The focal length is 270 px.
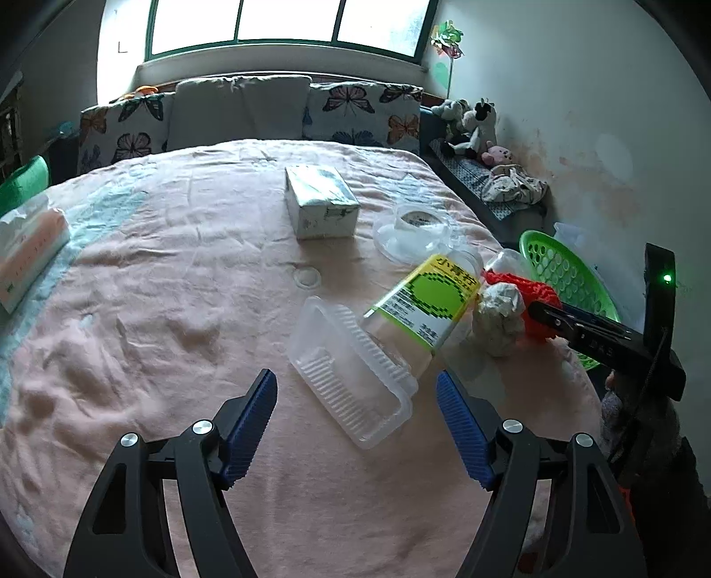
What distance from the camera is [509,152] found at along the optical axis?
0.99m

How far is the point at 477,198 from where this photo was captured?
1.05 m

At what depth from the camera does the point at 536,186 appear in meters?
0.89

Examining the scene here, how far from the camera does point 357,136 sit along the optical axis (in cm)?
101.8

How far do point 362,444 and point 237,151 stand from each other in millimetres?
506

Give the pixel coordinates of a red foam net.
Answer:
[540,296]

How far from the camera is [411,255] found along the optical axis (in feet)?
0.97

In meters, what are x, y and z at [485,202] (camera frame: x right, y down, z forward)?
(0.548, -0.415, 0.994)

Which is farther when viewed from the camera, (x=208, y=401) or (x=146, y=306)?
(x=146, y=306)

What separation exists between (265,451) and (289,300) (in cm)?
12.1

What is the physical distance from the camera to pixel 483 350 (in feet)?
0.73

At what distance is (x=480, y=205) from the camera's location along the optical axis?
1.05 meters

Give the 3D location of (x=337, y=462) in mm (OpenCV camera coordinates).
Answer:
(-10, 97, 147)

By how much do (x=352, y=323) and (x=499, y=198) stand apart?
1050 mm

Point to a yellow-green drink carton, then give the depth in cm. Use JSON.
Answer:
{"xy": [427, 298], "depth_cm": 19.0}

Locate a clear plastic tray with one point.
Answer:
[356,378]

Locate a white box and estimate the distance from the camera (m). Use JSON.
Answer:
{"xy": [320, 207], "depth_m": 0.254}

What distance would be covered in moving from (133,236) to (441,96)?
1874 mm

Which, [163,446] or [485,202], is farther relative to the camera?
[485,202]

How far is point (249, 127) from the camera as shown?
0.87 meters

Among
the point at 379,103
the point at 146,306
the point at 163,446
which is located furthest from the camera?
the point at 379,103

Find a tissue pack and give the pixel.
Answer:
(27,254)

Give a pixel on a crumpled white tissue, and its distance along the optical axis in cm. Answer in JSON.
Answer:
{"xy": [498, 316], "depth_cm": 19.3}
